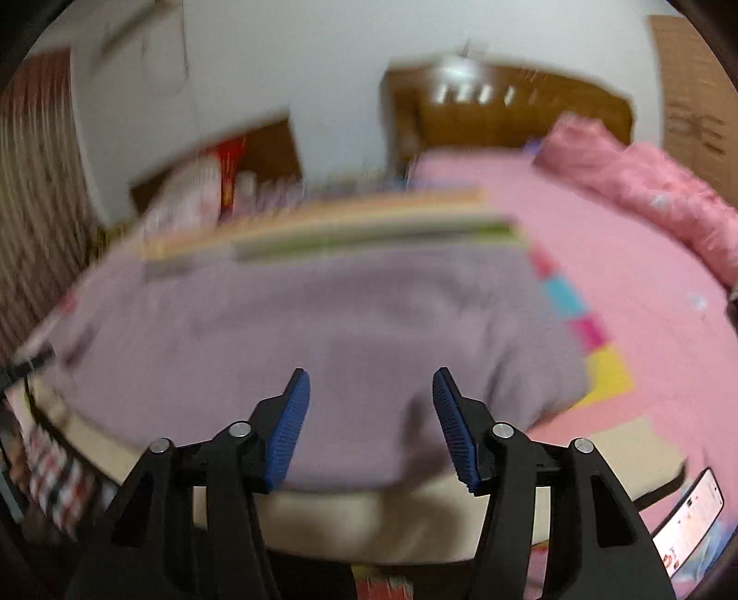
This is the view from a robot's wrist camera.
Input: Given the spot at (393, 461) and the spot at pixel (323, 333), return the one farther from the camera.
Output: spot at pixel (323, 333)
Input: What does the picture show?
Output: A blurry bedroom view shows a black gripper with blue pads in front of a lavender cloth, with a pink-covered bed and wooden headboard behind.
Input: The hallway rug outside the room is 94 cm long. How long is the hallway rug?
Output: 94 cm
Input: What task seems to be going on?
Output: Someone seems to be folding or straightening a piece of cloth in a bedroom.
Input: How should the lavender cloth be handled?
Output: Pinch an edge and lift gently.
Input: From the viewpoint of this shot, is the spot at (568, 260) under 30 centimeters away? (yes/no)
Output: no
